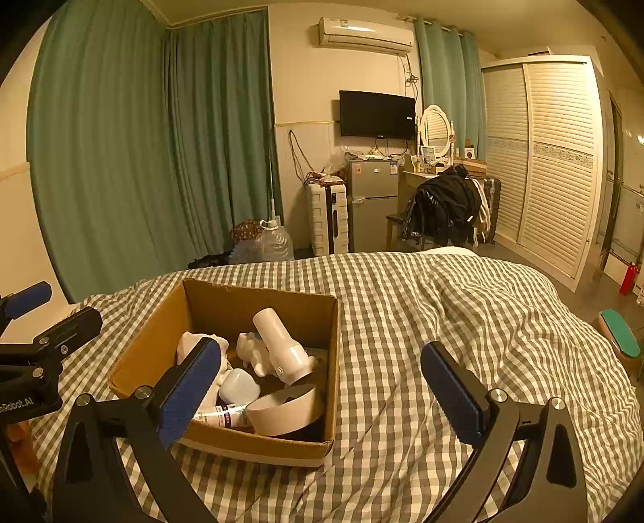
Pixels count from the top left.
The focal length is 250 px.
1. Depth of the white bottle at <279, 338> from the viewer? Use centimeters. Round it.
About 28 centimeters.
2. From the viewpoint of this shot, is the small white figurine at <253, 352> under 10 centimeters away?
No.
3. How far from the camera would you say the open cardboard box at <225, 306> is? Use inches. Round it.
About 12 inches.
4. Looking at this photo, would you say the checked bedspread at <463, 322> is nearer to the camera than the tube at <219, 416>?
No.
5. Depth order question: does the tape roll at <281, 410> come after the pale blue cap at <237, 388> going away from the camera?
No.
